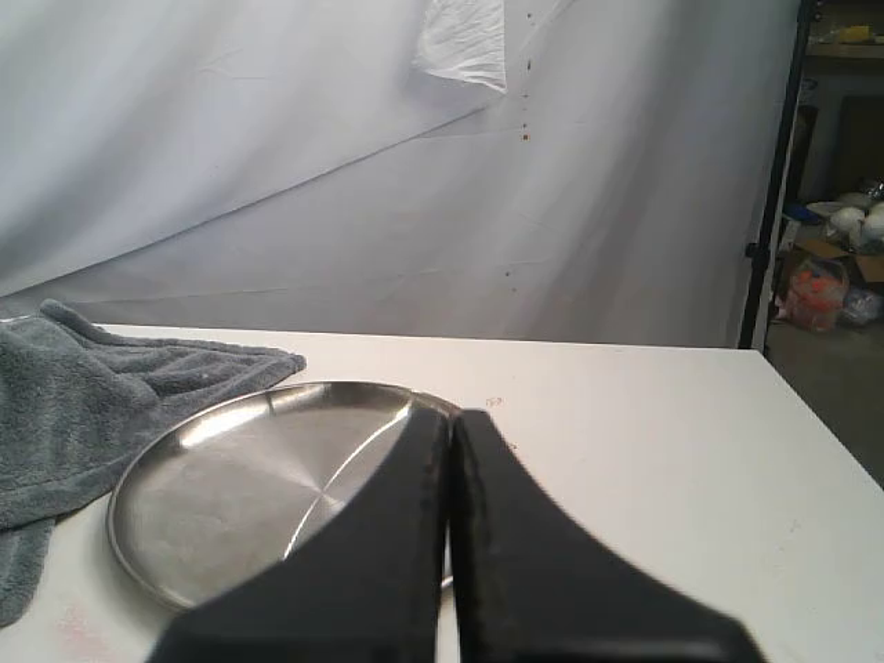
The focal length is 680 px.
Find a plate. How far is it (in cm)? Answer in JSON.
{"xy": [223, 497], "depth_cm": 45.9}
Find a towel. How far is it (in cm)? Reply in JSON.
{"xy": [90, 394], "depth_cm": 48.0}
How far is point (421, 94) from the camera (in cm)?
112.1
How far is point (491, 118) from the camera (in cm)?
114.1
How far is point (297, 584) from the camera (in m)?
0.06
